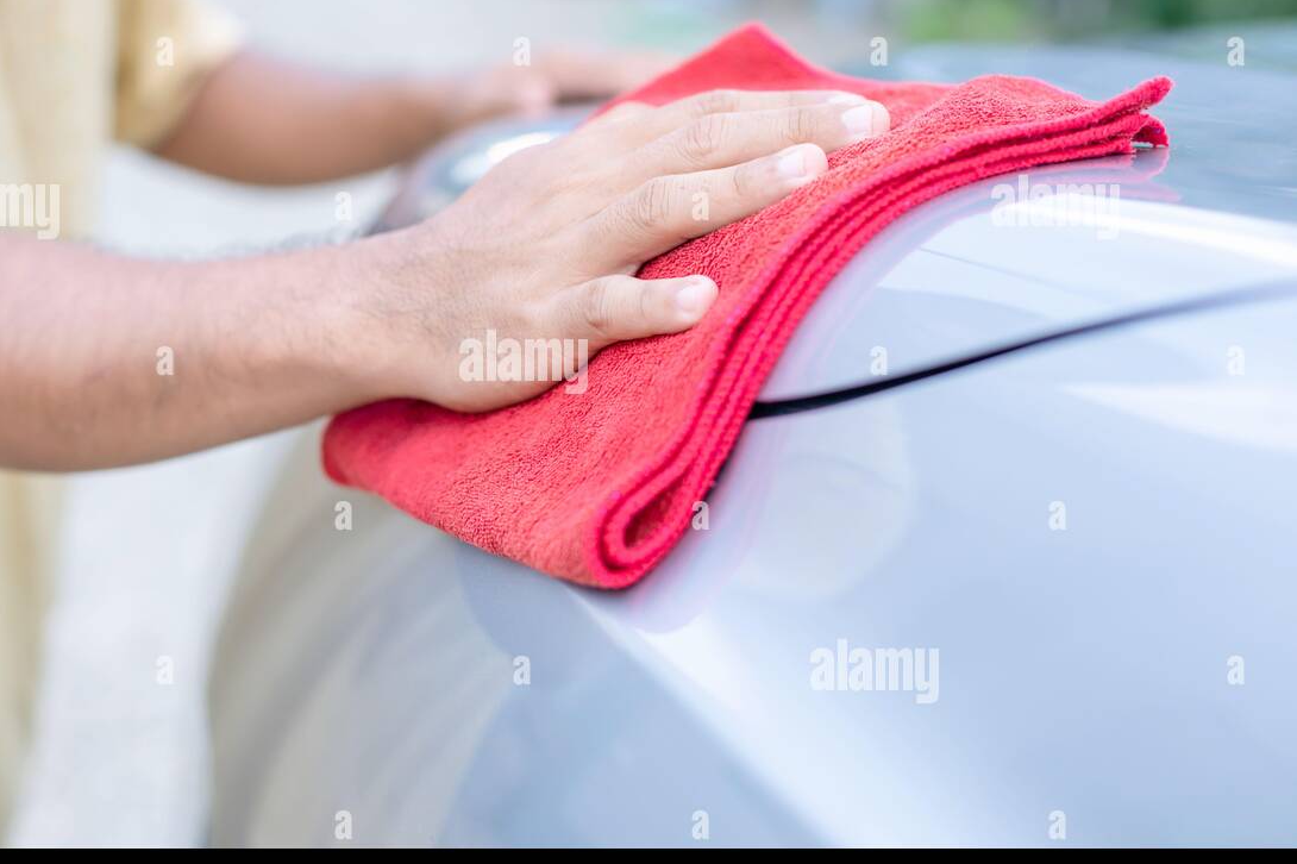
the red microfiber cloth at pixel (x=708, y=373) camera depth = 77 centimeters.
